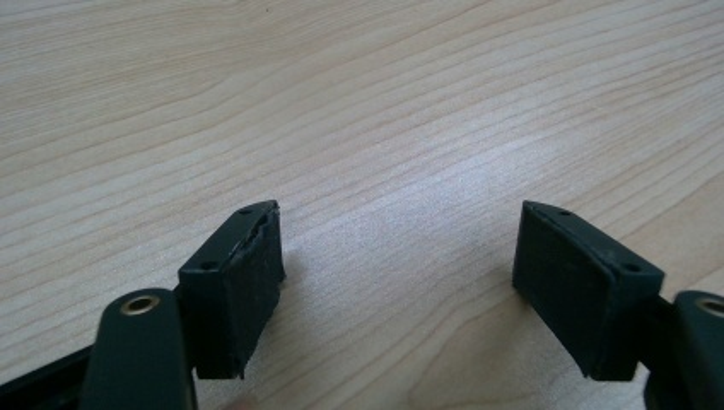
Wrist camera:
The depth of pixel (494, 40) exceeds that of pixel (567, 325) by 84 millimetres.
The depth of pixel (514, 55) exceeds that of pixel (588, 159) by 26 millimetres.
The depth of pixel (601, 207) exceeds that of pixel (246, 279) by 43 millimetres.
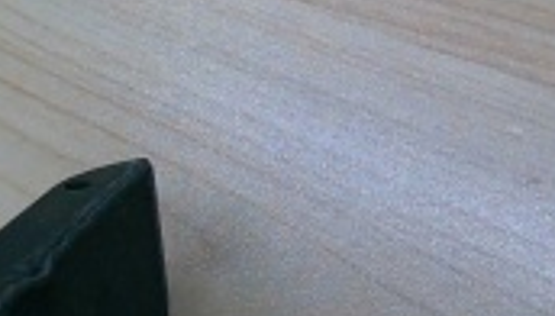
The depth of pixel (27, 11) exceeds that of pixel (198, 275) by 29 millimetres.
